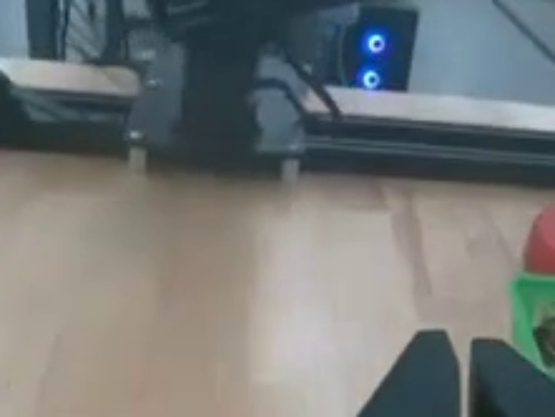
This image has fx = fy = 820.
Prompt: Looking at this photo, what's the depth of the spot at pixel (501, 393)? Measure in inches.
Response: I'd estimate 3.3 in.

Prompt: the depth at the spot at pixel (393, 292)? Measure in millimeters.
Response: Roughly 480 mm.

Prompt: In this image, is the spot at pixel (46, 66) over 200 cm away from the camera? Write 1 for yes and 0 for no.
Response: 0

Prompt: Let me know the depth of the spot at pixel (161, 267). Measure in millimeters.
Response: The camera is 490 mm from the spot at pixel (161, 267).

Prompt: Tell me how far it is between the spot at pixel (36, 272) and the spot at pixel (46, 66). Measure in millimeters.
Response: It comes to 337 mm.

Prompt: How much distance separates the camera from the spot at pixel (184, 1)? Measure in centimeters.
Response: About 40.9 cm.

